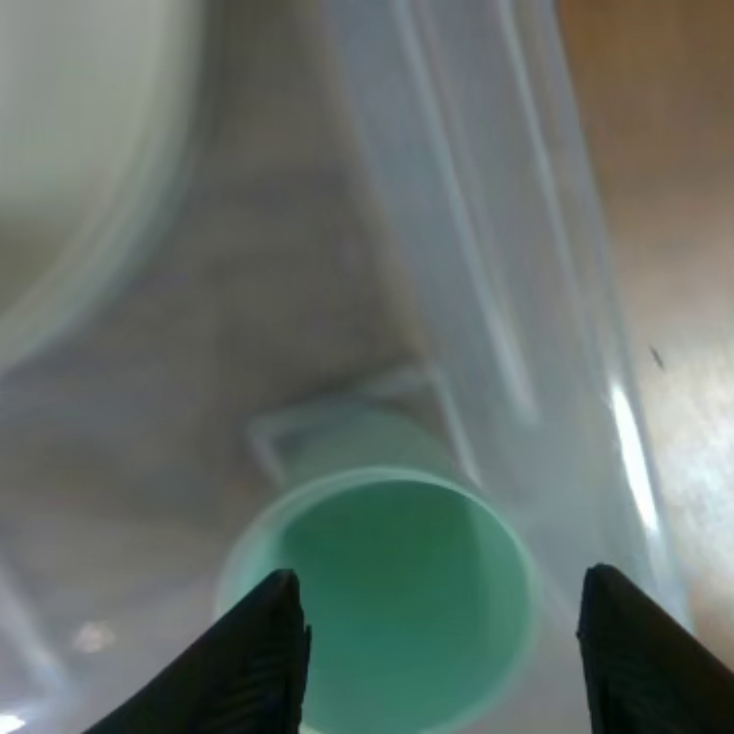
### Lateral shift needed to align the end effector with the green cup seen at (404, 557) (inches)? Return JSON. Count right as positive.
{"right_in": -0.7}

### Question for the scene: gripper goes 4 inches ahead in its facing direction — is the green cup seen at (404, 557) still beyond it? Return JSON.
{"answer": true}

